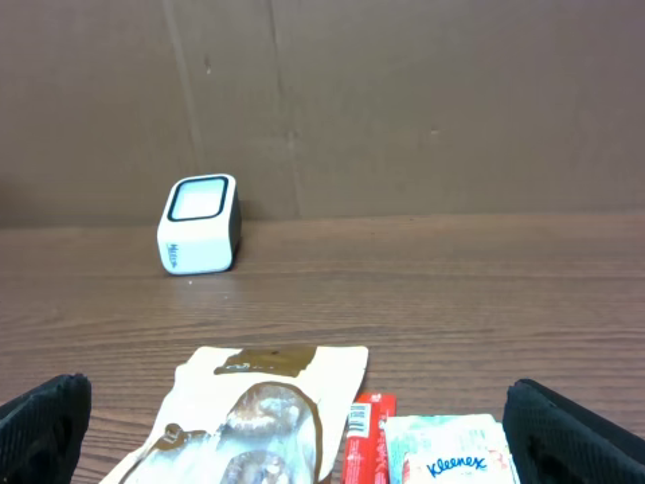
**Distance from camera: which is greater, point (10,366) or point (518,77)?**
point (518,77)

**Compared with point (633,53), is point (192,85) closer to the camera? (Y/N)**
N

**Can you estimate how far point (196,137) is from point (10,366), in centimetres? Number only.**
37.8

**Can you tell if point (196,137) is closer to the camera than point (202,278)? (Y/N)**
N

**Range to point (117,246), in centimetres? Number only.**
64.0

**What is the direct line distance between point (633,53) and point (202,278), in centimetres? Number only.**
55.8

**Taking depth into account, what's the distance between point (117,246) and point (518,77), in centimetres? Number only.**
59.0

